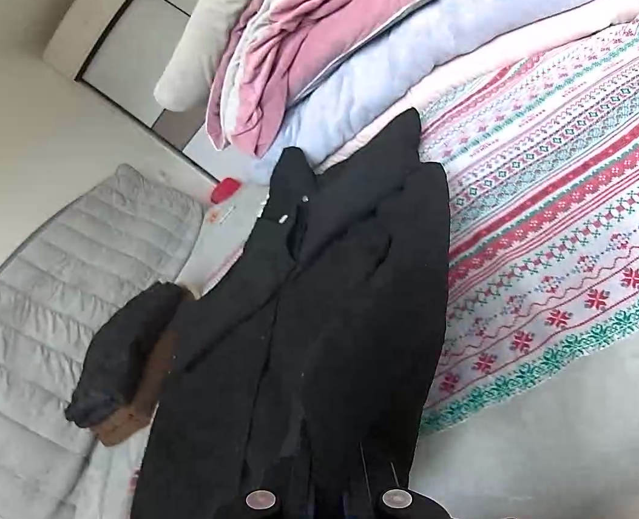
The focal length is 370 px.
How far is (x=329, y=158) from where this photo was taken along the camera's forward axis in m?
0.775

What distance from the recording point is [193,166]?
252.4 cm

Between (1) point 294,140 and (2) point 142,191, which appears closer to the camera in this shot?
(1) point 294,140

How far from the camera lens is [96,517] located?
1.817 feet

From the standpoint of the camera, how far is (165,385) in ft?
2.107

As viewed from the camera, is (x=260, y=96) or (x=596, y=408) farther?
(x=260, y=96)

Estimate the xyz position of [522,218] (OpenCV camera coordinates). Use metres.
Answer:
(0.169, -0.040, 0.282)

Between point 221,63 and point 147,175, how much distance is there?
1593 mm

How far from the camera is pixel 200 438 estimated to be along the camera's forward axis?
0.411 metres

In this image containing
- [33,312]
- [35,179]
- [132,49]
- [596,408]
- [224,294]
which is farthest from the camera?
[132,49]

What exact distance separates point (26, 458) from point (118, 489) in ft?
1.148

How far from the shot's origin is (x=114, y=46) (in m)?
2.065

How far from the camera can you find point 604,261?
0.195 meters

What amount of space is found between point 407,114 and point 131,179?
1.758 meters

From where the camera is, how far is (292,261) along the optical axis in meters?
0.529

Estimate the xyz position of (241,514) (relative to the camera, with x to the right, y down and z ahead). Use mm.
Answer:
(-18, 54, 66)

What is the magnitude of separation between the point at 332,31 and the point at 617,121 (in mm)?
485

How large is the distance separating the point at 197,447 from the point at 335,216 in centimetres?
34.9

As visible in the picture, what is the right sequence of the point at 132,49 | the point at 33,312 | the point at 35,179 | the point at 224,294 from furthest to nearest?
1. the point at 132,49
2. the point at 35,179
3. the point at 33,312
4. the point at 224,294

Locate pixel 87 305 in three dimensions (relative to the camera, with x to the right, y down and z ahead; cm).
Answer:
(-81.9, 12.7, 113.6)

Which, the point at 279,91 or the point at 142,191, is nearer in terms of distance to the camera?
the point at 279,91

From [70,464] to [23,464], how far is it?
0.139m

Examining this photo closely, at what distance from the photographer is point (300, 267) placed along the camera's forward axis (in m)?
0.519
